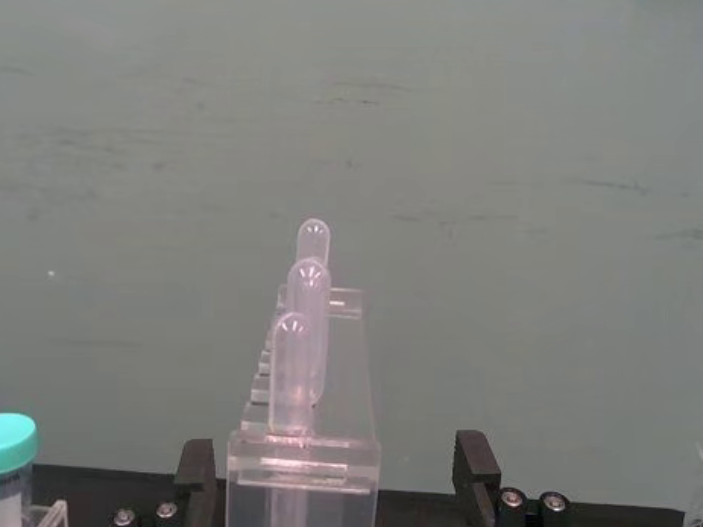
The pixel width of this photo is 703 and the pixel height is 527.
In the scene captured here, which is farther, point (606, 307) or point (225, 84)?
point (606, 307)

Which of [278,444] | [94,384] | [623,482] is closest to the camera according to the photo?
[278,444]

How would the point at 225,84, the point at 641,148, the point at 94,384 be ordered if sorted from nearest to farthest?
the point at 225,84 → the point at 641,148 → the point at 94,384

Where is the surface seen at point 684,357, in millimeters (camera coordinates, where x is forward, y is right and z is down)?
(739, 395, 112)

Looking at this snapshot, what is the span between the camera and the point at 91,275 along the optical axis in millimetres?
679

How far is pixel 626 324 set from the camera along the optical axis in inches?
28.01

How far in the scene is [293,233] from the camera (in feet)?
2.190

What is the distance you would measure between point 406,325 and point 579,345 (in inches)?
8.00

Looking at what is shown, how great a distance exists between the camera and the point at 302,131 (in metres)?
0.631

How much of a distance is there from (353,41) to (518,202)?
24.7 cm

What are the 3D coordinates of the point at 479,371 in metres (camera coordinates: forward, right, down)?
(0.726, 0.150, 0.128)

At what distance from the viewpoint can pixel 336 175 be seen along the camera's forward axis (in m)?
0.647

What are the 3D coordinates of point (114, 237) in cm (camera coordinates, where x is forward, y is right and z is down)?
(66.6, -27.1, -3.0)

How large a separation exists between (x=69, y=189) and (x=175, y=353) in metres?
0.228

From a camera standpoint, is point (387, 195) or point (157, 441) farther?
point (157, 441)

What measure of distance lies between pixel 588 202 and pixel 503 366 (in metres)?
0.212

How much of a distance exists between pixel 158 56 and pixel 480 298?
1.445 ft

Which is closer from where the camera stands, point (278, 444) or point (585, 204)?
point (278, 444)

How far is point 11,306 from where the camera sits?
2.251 ft

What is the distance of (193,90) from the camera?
617mm

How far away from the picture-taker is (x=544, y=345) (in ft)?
2.349

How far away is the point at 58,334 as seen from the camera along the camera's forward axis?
700mm

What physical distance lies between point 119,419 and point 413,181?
0.468 meters
